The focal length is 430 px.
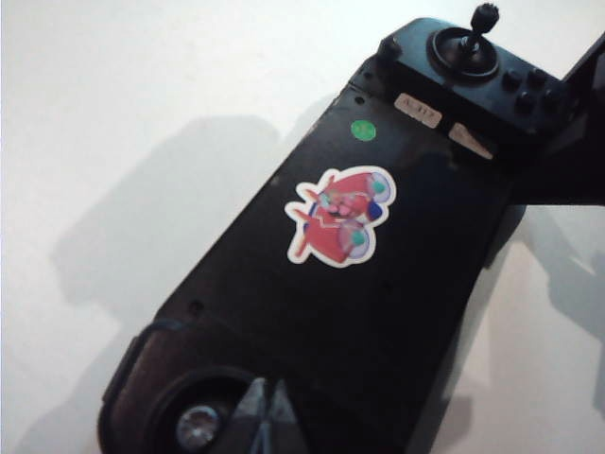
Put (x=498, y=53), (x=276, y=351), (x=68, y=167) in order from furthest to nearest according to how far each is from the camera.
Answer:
1. (x=498, y=53)
2. (x=68, y=167)
3. (x=276, y=351)

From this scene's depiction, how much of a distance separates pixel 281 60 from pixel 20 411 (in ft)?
0.556

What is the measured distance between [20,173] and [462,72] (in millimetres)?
167

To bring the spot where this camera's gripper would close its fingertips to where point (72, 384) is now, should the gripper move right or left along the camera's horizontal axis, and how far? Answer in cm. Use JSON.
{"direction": "left", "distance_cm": 6.1}

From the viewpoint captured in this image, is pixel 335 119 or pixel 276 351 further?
pixel 335 119

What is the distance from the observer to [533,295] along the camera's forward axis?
0.197 meters

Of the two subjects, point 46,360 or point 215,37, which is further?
point 215,37

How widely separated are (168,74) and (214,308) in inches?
4.30

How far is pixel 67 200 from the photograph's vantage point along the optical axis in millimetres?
148

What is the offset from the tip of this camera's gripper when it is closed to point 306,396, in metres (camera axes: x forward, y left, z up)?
(0.022, -0.008, -0.008)

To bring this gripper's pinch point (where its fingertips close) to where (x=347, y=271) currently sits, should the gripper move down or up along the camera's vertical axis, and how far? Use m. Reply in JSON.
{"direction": "up", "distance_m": 0.024}

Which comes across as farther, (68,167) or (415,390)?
(68,167)

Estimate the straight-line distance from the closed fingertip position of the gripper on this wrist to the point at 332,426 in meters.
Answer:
0.029

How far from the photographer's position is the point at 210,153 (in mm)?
172

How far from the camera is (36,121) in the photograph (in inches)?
6.10

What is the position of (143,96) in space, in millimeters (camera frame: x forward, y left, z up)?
(173, 67, 53)

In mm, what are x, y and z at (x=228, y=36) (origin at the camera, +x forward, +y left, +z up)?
(198, 38, 88)

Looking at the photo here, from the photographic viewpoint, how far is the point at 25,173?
0.147 meters

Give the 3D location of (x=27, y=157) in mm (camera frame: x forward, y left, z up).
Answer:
(149, 98, 24)

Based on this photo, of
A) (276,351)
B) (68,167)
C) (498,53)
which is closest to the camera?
(276,351)

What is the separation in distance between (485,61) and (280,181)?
10.0cm

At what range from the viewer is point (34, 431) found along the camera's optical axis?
121 mm

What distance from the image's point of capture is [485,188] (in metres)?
0.165

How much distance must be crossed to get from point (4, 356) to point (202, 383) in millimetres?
65

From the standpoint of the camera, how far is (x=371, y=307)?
0.134 m

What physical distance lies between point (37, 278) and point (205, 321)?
0.060 metres

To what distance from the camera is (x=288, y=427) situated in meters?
0.081
